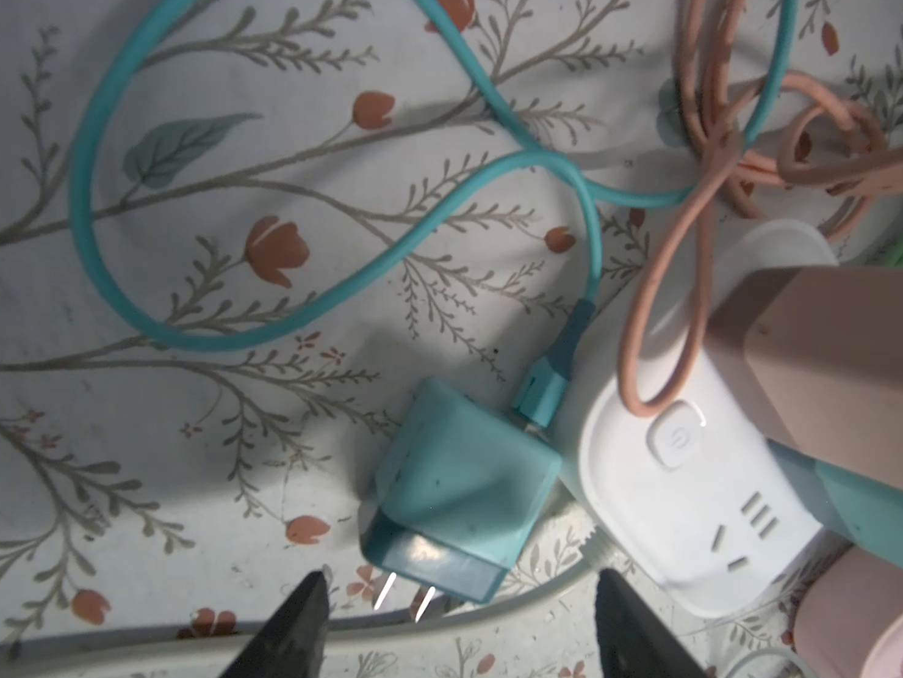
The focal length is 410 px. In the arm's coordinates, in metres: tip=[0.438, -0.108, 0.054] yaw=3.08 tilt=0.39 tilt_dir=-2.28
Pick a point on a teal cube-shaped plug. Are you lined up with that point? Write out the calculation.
Teal cube-shaped plug: pixel (458, 477)
Where the gripper would land: (445, 564)
Error right in the picture ≈ 0.004 m
Error up in the picture ≈ 0.022 m
Picture right, in the arm's axes = (cos(yaw), sin(yaw)) = (cos(3.08), sin(3.08)) = (-0.998, 0.062)
Picture up, in the arm's axes = (-sin(yaw), cos(yaw)) = (-0.062, -0.998)
Move = error right · picture right + error up · picture up = 0.004 · (-0.998, 0.062) + 0.022 · (-0.062, -0.998) = (-0.005, -0.022) m
Target = tip + move = (0.438, -0.108) + (-0.005, -0.022) = (0.433, -0.130) m
Distance to move = √((-0.005)² + (-0.022)²) = 0.023 m
Lined up (within 0.02 m)? 0.023 ≥ 0.02, so no
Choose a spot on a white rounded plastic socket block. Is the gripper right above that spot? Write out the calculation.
White rounded plastic socket block: pixel (693, 495)
Where the gripper would land: (445, 564)
Error right in the picture ≈ 0.071 m
Error up in the picture ≈ 0.010 m
Picture right, in the arm's axes = (cos(yaw), sin(yaw)) = (cos(3.08), sin(3.08)) = (-0.998, 0.062)
Picture up, in the arm's axes = (-sin(yaw), cos(yaw)) = (-0.062, -0.998)
Move = error right · picture right + error up · picture up = 0.071 · (-0.998, 0.062) + 0.010 · (-0.062, -0.998) = (-0.071, -0.006) m
Target = tip + move = (0.438, -0.108) + (-0.071, -0.006) = (0.367, -0.114) m
Distance to move = √((-0.071)² + (-0.006)²) = 0.071 m
Lined up (within 0.02 m)? 0.071 ≥ 0.02, so no
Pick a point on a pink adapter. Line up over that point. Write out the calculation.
Pink adapter: pixel (864, 379)
Where the gripper would land: (445, 564)
Error right in the picture ≈ 0.066 m
Error up in the picture ≈ 0.050 m
Picture right, in the arm's axes = (cos(yaw), sin(yaw)) = (cos(3.08), sin(3.08)) = (-0.998, 0.062)
Picture up, in the arm's axes = (-sin(yaw), cos(yaw)) = (-0.062, -0.998)
Move = error right · picture right + error up · picture up = 0.066 · (-0.998, 0.062) + 0.050 · (-0.062, -0.998) = (-0.069, -0.046) m
Target = tip + move = (0.438, -0.108) + (-0.069, -0.046) = (0.369, -0.154) m
Distance to move = √((-0.069)² + (-0.046)²) = 0.083 m
Lined up to begin with (within 0.02 m)? 0.083 ≥ 0.02, so no
